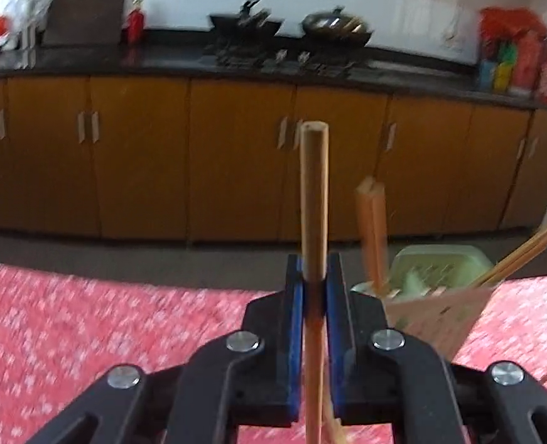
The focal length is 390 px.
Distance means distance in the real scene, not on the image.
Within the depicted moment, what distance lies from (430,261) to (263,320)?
0.308m

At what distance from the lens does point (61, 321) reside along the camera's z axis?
405mm

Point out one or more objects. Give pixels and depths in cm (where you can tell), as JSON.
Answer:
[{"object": "table", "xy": [64, 345], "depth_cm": 37.7}, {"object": "holder", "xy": [431, 282]}]

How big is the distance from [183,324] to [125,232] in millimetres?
1236

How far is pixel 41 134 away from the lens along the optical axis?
1287mm

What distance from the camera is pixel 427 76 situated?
170.2 centimetres

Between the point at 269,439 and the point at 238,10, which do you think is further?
the point at 238,10

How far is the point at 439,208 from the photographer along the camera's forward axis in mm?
1717

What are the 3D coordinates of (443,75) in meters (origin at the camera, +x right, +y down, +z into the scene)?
(0.910, -0.777, 1.821)

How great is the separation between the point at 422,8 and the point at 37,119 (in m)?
1.956

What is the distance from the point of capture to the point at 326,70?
1.413m

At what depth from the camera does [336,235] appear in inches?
67.25

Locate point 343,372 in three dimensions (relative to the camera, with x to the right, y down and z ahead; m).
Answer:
(0.014, 0.032, 0.077)

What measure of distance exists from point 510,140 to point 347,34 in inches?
36.76

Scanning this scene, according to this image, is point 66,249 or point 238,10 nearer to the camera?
point 66,249

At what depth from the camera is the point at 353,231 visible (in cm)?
171.0

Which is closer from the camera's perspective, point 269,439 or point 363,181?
point 269,439

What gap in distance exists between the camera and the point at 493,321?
47.1cm
